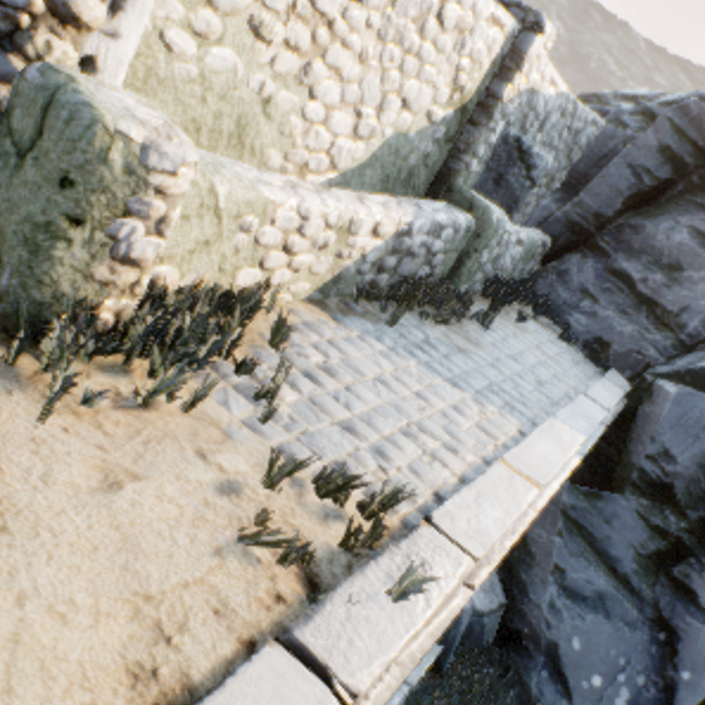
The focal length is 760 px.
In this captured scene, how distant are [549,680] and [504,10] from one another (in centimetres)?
736

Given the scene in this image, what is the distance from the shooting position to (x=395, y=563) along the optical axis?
138 inches

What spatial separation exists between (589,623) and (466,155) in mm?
5619

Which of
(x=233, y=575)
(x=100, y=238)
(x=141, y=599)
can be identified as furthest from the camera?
(x=100, y=238)

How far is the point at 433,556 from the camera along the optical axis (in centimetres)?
371

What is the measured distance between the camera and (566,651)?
8.23 meters

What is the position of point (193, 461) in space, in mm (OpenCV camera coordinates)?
(-744, 526, 3660)

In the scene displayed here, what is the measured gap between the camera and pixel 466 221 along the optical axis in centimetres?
851

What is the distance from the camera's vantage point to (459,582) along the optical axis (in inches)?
143

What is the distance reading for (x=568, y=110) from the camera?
11945 millimetres

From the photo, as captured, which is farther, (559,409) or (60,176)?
(559,409)

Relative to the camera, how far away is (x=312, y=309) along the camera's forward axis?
251 inches

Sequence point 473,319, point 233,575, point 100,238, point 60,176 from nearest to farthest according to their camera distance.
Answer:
point 233,575, point 60,176, point 100,238, point 473,319

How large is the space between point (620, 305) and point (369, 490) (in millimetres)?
7861

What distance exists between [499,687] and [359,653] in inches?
249

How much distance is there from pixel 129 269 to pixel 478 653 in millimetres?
6807

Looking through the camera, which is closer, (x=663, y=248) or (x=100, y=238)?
(x=100, y=238)

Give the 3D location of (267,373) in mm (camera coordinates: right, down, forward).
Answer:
(-526, 143, 4888)

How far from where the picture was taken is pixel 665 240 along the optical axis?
11006 mm

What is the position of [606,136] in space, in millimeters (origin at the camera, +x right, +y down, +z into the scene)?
(4731, -3970, 13917)

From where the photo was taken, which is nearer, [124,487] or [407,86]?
[124,487]

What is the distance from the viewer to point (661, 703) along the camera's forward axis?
8020mm

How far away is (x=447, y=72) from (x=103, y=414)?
5.76 metres
